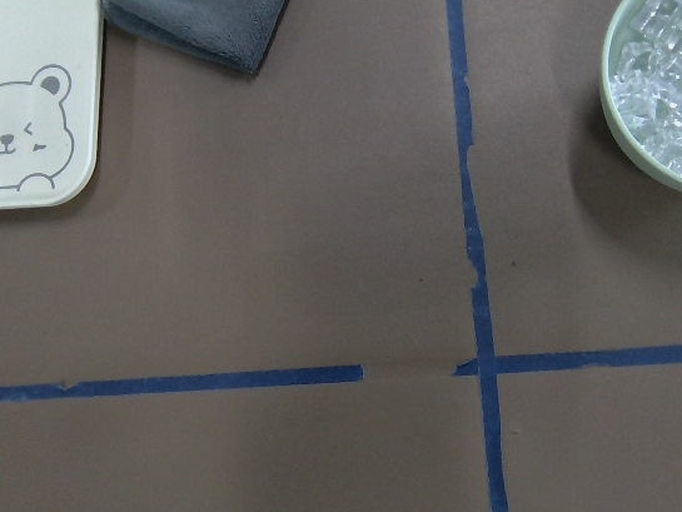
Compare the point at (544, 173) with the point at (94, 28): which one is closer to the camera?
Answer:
The point at (544, 173)
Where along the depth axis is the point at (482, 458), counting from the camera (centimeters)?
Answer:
About 32.7 centimeters
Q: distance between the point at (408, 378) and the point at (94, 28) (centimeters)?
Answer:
About 32.2 centimeters
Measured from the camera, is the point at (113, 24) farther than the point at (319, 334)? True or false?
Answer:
True
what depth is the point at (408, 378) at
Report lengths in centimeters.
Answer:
About 34.0 centimeters
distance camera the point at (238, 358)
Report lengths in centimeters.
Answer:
About 35.9 centimeters
